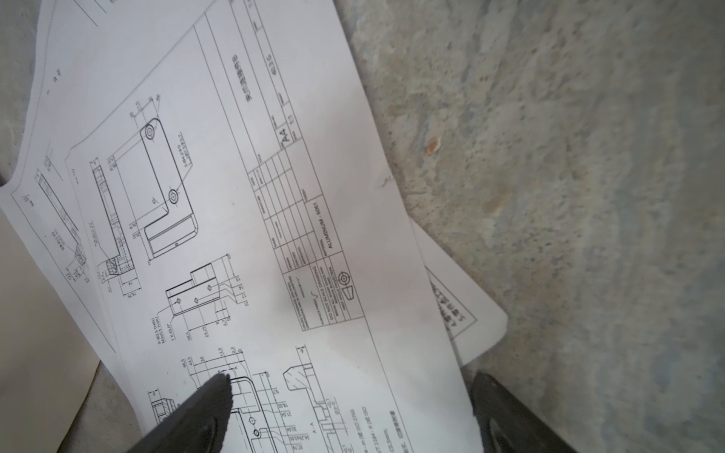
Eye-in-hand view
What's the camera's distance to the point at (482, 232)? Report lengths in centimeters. 8.8 centimeters
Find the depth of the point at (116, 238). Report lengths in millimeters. 163 millimeters
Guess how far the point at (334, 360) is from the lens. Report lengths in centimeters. 11.6 centimeters
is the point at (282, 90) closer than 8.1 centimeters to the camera no
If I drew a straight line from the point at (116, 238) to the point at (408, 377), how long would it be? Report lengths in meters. 0.192 meters
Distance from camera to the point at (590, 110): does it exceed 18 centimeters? no
